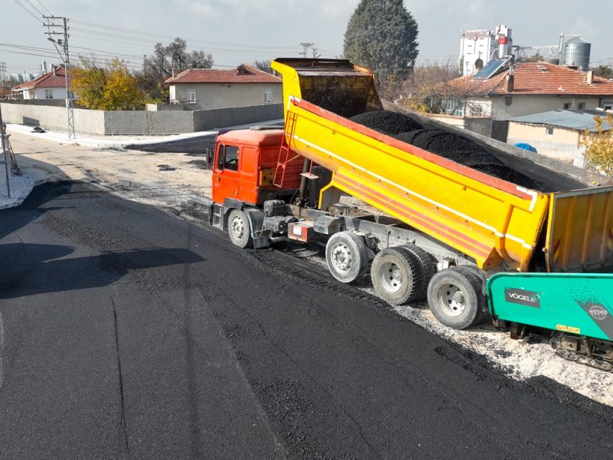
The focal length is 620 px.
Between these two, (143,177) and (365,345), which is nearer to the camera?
(365,345)

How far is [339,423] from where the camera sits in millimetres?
6087

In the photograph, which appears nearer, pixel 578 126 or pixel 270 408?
pixel 270 408

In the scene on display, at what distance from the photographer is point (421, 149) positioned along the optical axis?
30.0 feet

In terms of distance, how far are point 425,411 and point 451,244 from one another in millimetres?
3006

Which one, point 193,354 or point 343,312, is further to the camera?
point 343,312

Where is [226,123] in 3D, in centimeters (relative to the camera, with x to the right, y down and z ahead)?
(-554, -738, 4275)

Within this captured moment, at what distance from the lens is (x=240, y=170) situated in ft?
41.5

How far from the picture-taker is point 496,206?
26.4 ft

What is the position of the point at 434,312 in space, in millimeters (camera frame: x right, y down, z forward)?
(1818, 1172, 8993)

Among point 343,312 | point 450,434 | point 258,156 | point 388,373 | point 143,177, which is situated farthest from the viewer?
point 143,177

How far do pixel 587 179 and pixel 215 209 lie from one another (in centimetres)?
763

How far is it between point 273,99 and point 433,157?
45.3m

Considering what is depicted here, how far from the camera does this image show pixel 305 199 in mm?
12082

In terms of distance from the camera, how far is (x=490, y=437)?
596 centimetres

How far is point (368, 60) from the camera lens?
7397cm

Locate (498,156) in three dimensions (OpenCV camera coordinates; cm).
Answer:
(324, -124, 1072)

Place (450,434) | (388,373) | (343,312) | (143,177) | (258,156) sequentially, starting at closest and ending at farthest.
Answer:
(450,434)
(388,373)
(343,312)
(258,156)
(143,177)

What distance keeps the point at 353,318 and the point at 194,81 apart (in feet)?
138

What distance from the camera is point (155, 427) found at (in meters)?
5.88

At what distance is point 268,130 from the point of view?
12.8 meters

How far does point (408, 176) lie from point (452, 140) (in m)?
1.12

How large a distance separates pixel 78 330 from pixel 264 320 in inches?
100
